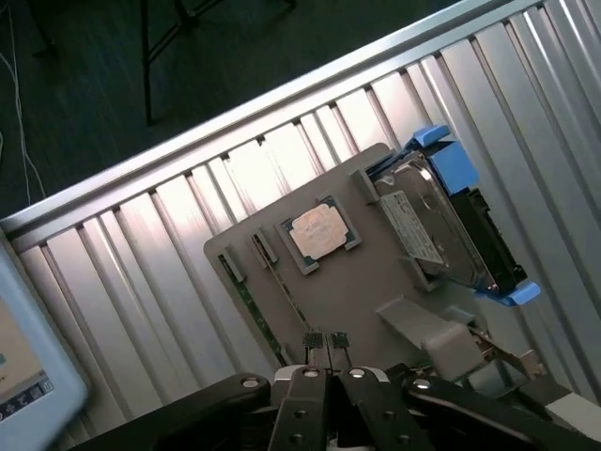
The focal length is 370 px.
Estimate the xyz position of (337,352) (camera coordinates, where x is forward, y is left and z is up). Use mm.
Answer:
(133, -14, -44)

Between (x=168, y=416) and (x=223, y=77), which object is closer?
(x=168, y=416)

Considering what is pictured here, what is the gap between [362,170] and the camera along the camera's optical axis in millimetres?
325

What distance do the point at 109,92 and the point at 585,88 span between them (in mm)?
1253

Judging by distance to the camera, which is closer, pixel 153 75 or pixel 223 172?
pixel 223 172

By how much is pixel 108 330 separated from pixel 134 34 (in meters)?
1.158

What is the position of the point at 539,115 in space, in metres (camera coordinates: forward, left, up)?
(0.377, -0.247, 0.119)

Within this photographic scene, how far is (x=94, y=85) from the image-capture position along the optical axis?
118.7 cm

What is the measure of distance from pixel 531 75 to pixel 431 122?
117 mm

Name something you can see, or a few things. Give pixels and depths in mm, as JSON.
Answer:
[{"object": "rail", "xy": [235, 117], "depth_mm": 367}]

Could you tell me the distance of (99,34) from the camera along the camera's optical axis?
1.189 meters

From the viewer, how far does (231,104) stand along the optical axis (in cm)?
118.6

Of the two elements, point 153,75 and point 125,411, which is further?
point 153,75

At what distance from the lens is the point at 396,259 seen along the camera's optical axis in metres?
0.362

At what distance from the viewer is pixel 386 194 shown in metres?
0.308

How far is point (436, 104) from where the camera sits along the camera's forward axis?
14.70 inches

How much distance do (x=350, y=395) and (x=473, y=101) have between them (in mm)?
369

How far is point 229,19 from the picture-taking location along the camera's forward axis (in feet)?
3.907
